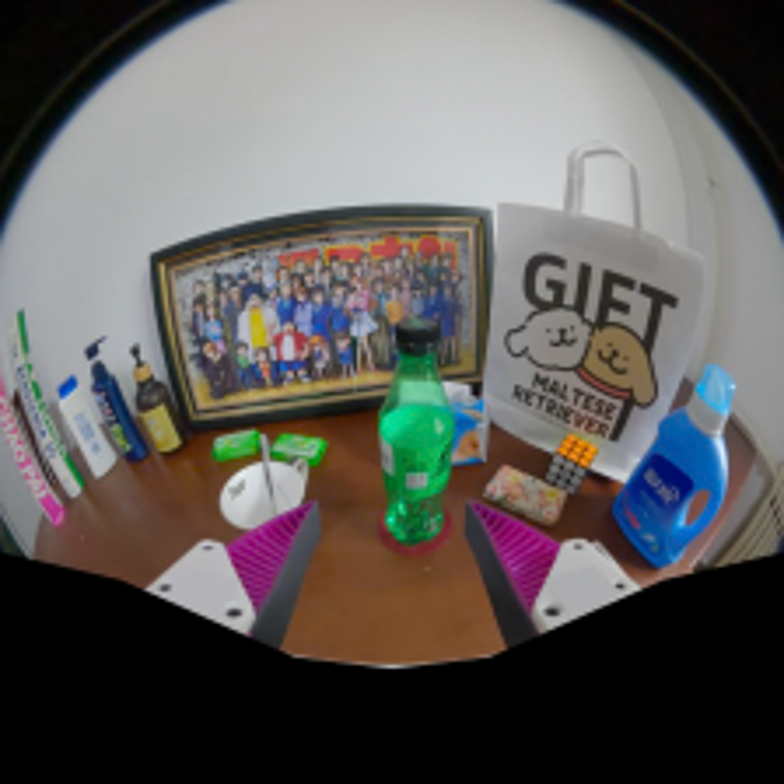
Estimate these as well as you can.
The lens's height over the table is 32.0 cm.
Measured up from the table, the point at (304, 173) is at 43.8 cm.
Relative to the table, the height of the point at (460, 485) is 0.0 cm.
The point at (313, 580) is 0.0 cm above the table.
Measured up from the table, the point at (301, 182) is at 42.0 cm.
